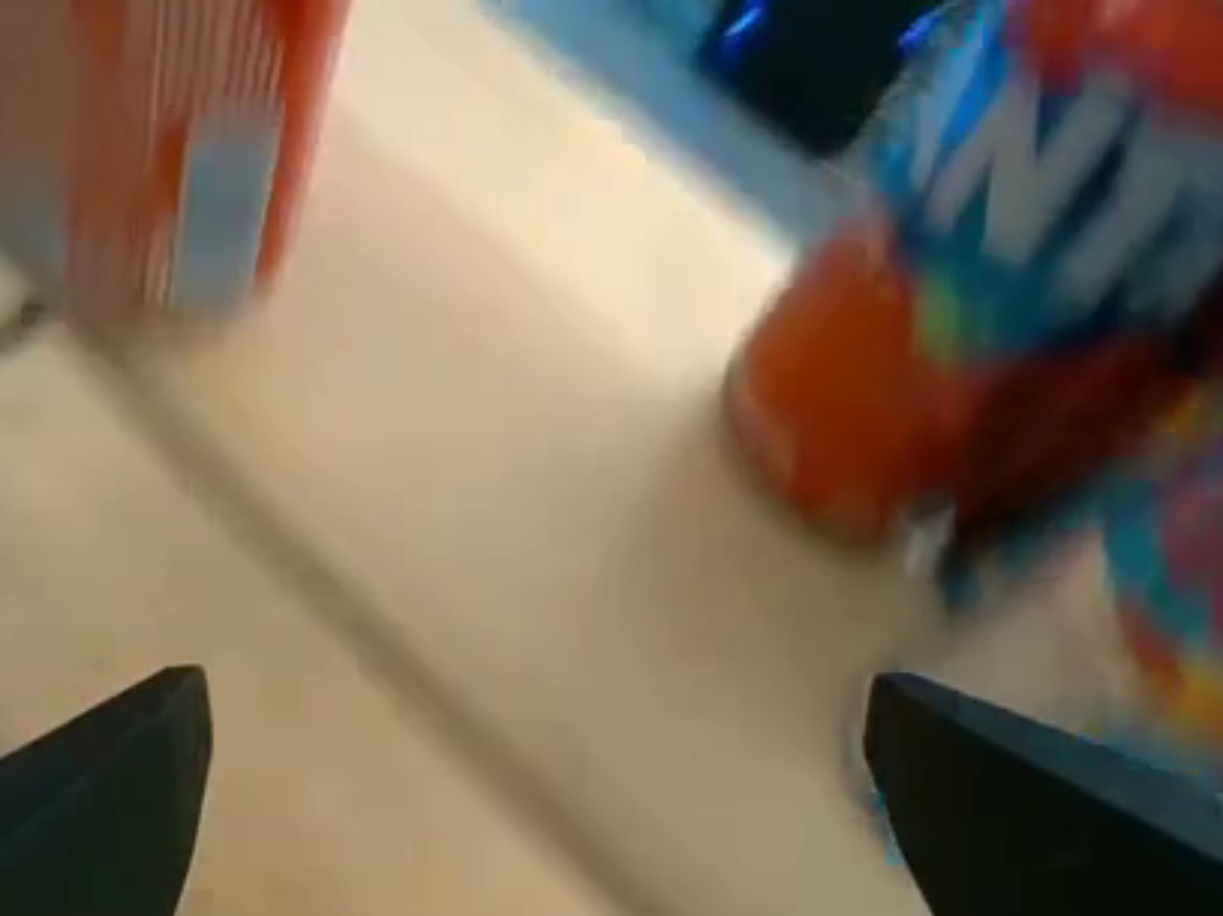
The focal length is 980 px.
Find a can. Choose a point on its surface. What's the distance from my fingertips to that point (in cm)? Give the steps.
Where the fingertips would meet: pixel (567, 706), depth: about 10.9 cm
Can: pixel (1131, 139), depth: about 14.6 cm
Forward = object depth - fingertip depth = 14.6 - 10.9 = 3.7 cm
Right of the fingertips: about 8.9 cm
Down from the fingertips: about -7.9 cm
Straight-line distance = sqrt(forward^2 + right^2 + down^2) = sqrt(3.7^2 + 8.9^2 + (-7.9)^2) = 12.5 cm
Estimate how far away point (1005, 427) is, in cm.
18.7
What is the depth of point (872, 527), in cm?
21.6
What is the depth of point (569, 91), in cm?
30.2
